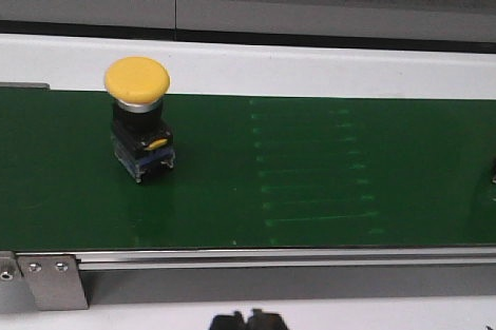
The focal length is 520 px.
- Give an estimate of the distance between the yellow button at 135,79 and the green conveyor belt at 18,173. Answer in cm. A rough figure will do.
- 11 cm.
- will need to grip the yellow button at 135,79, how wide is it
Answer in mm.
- 37 mm.
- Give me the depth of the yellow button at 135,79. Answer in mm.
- 303 mm.
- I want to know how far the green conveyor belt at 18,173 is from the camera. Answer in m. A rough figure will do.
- 0.35 m.
